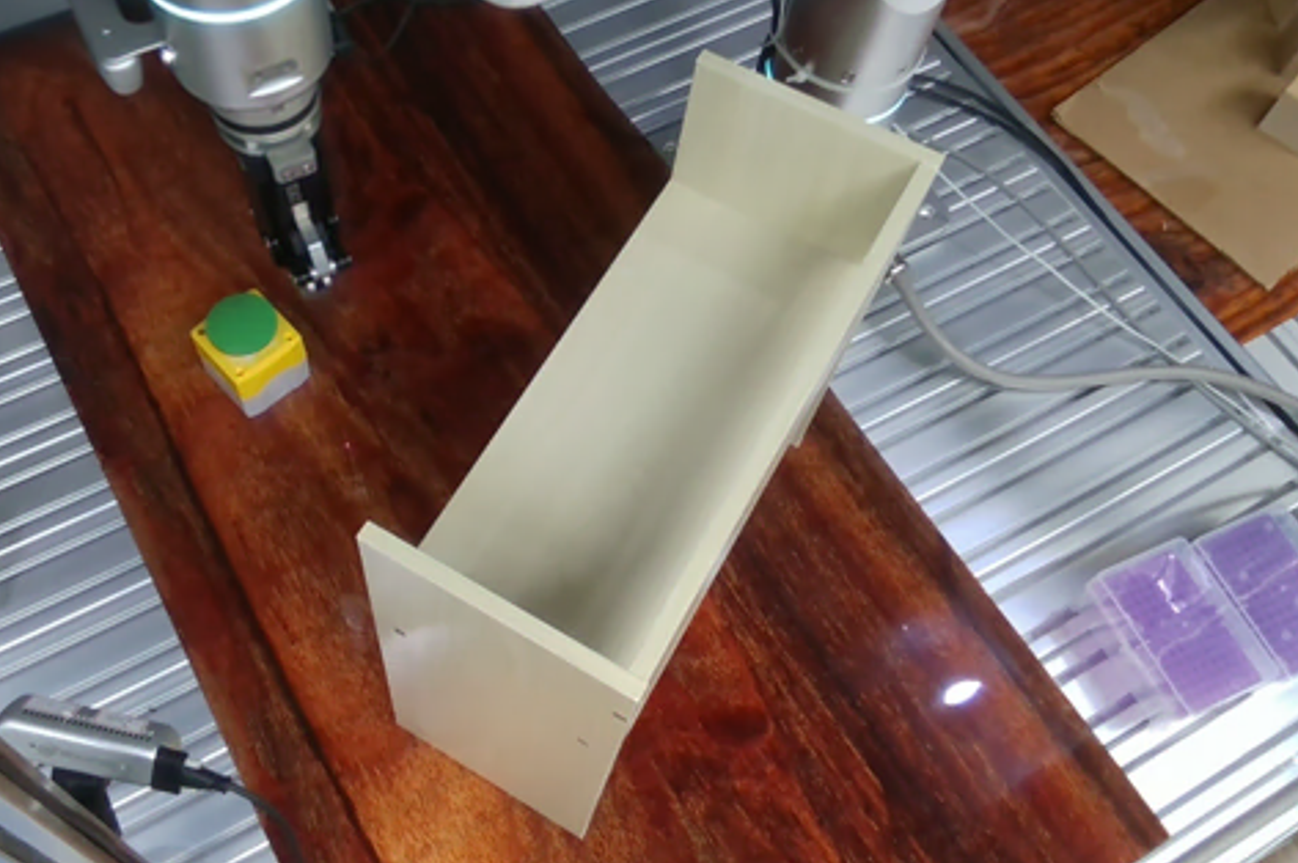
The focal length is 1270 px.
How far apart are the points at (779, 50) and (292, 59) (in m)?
0.498
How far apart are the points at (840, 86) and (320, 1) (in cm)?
49.3
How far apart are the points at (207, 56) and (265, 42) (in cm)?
3.4
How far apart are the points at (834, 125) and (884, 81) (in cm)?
5.8
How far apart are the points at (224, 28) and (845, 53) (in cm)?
53.6
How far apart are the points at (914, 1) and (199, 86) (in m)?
0.547
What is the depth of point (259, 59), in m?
0.706
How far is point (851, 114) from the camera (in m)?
1.062
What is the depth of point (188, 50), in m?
0.704
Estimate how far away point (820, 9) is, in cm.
99.1
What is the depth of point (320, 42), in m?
0.736
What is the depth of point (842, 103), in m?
1.051
